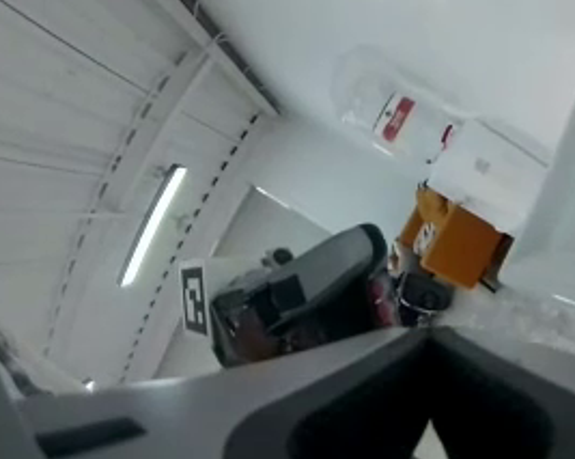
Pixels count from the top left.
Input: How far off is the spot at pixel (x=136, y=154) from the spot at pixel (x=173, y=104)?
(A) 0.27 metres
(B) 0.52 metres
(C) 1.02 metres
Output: (B) 0.52 metres
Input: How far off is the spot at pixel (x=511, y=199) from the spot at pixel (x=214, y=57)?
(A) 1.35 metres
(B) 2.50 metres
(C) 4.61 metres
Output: (B) 2.50 metres
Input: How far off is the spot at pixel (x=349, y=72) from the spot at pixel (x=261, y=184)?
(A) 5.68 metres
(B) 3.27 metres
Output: (B) 3.27 metres
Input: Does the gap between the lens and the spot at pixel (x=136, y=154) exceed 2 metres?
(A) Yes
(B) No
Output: (A) Yes
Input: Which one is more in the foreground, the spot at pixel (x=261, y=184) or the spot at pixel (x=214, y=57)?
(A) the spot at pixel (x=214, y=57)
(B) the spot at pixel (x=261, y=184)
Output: (A) the spot at pixel (x=214, y=57)
